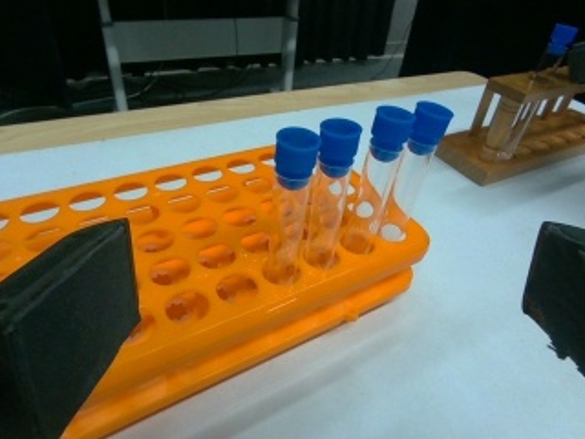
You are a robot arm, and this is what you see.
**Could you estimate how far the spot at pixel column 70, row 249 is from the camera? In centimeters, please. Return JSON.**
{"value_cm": 7.2}

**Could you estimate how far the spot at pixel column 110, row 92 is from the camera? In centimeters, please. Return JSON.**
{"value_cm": 190.0}

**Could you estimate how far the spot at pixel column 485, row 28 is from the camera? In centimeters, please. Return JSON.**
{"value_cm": 117.4}

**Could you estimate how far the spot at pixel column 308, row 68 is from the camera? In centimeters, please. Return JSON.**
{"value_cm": 242.1}

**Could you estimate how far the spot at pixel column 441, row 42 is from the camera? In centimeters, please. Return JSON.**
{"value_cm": 133.8}

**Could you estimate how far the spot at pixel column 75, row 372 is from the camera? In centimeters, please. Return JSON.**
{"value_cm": 6.7}

